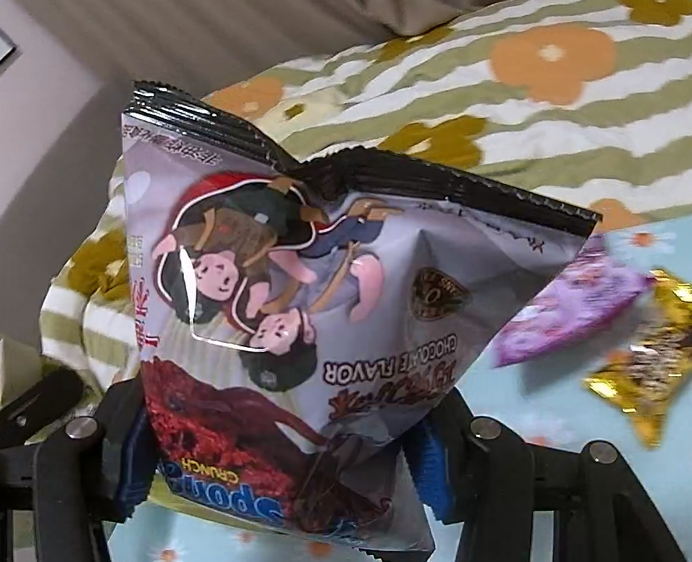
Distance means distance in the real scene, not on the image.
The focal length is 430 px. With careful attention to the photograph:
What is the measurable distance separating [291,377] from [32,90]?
5.627 ft

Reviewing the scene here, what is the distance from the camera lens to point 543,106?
70.1cm

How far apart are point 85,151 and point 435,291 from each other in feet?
5.250

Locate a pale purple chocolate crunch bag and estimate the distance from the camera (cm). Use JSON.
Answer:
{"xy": [299, 292], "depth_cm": 7.0}

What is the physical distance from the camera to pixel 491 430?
0.079 meters

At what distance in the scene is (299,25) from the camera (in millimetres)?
1238

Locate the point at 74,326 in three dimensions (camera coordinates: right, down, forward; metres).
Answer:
(-0.699, 0.138, 0.937)

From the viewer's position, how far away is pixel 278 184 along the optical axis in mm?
77

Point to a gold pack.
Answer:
[659, 361]

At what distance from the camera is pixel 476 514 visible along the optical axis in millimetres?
60

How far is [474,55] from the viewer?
32.89 inches

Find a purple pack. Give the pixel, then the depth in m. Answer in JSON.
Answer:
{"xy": [569, 312], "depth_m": 0.272}

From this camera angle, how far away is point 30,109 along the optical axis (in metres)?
1.126

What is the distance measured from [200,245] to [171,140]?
2.6 centimetres

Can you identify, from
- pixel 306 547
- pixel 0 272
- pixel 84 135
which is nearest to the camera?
pixel 306 547

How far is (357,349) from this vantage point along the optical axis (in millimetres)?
69

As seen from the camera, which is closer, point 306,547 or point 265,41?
point 306,547

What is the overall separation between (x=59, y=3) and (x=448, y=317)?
5.841ft

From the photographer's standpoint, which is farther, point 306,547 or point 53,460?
point 306,547

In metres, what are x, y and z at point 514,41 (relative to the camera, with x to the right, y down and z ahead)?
(0.400, -0.513, 0.781)
